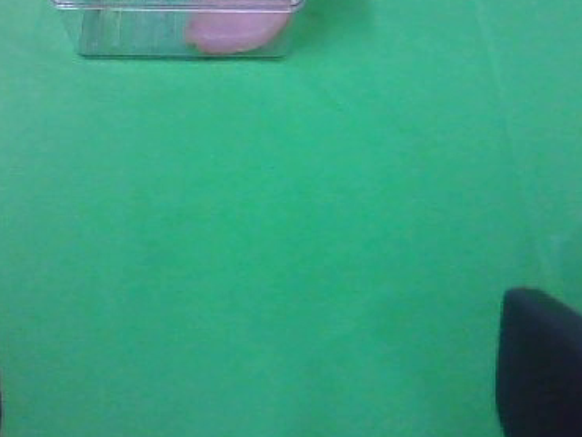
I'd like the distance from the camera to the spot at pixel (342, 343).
Relative to the camera, the spot at pixel (342, 343) sits at a depth of 0.345 m.

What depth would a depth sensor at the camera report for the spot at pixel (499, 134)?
The spot at pixel (499, 134) is at a depth of 0.407 m.

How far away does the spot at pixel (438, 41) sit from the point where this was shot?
Looking through the camera, the spot at pixel (438, 41) is about 0.438 m away.

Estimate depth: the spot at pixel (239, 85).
The distance from the camera to the spot at pixel (239, 85) is 0.415 m.

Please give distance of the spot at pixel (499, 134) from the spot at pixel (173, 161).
Going straight from the spot at pixel (499, 134) to the spot at pixel (173, 161) covers 0.166 m.

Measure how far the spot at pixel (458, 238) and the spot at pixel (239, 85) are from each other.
The vector from the spot at pixel (458, 238) to the spot at pixel (239, 85) has a length of 0.137 m.

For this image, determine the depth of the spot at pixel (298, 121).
The spot at pixel (298, 121) has a depth from the camera of 0.404 m.

